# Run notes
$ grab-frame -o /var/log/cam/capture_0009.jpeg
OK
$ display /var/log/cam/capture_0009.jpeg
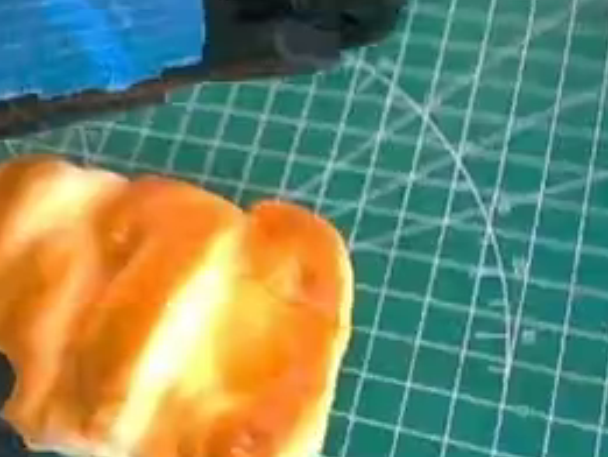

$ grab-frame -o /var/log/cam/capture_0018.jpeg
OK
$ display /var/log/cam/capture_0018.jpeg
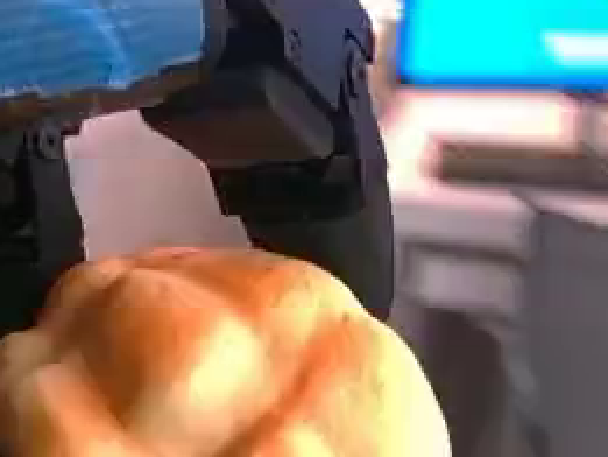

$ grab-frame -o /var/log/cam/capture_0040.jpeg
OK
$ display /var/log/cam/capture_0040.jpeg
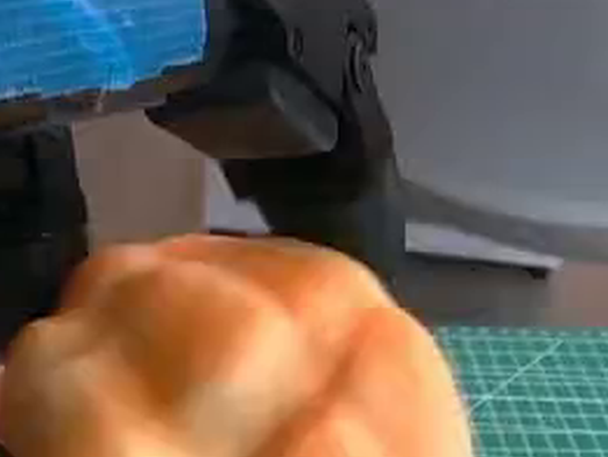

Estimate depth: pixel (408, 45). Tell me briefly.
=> The camera is 93cm from pixel (408, 45).
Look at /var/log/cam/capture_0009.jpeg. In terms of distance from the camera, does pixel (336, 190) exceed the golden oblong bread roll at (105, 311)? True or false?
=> true
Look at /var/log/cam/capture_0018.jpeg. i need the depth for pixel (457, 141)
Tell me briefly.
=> Approximately 126cm.
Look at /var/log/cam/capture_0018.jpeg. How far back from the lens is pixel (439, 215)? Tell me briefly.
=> I'd estimate 112cm.
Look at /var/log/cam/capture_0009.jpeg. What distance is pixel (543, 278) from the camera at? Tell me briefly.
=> It's about 21cm away.
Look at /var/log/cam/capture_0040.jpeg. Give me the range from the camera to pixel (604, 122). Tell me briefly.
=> That's 96cm.
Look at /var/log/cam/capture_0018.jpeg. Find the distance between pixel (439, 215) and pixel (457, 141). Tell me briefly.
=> Best guess: 18cm.
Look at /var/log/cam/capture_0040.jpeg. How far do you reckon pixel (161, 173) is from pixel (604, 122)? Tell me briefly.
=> Somewhere around 86cm.
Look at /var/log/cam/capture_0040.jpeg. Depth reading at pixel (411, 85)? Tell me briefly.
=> Looks like 96cm.
